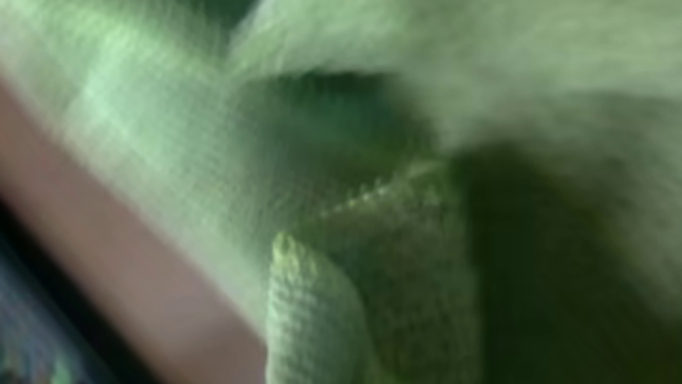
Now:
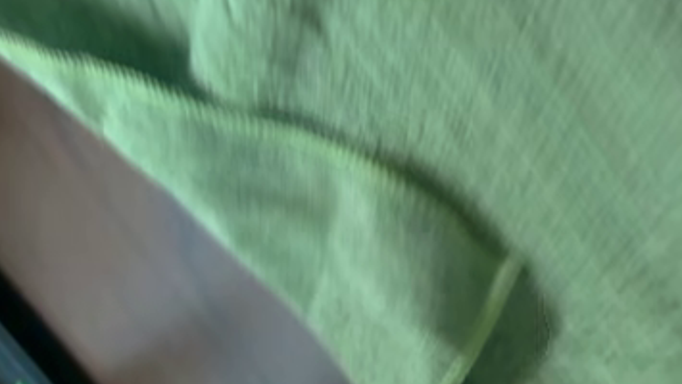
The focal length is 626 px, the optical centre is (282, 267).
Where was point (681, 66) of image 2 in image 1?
out of view
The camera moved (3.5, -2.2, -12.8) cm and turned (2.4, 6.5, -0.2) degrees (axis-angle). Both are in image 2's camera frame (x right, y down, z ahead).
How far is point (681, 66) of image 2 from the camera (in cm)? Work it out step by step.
In image 1: out of view, so can't triangulate
Depth ≈ 13.2 cm
